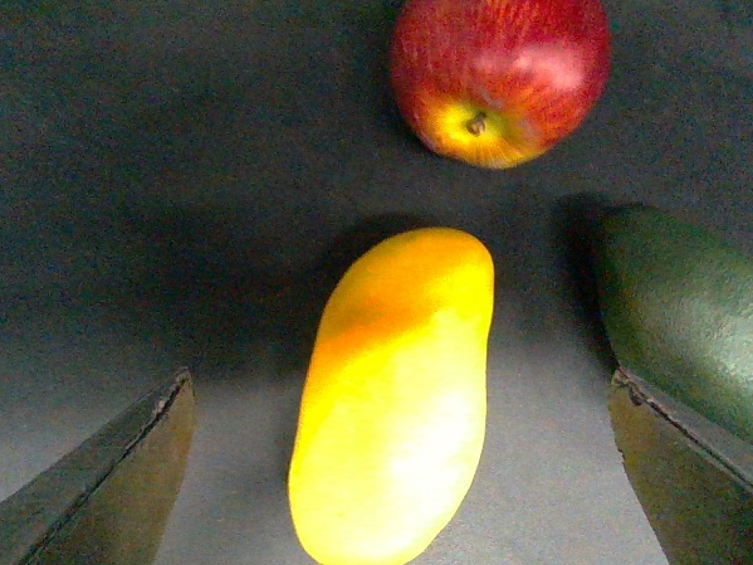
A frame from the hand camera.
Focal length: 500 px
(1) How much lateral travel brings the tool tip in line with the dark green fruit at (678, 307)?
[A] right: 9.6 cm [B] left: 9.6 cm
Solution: A
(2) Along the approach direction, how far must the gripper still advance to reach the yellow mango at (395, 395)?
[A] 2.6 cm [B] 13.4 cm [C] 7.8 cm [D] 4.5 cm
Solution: A
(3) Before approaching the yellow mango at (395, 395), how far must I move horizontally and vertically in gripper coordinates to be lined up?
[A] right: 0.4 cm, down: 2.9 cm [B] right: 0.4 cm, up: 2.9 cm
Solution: A
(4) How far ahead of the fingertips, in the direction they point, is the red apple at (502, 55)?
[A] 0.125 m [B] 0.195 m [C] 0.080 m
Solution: C
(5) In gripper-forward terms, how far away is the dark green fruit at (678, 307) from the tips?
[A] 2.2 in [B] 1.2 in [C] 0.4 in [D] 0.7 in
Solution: A
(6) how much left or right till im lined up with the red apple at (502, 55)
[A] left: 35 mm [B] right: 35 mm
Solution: B
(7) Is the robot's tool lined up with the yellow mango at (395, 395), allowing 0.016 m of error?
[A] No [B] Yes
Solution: A
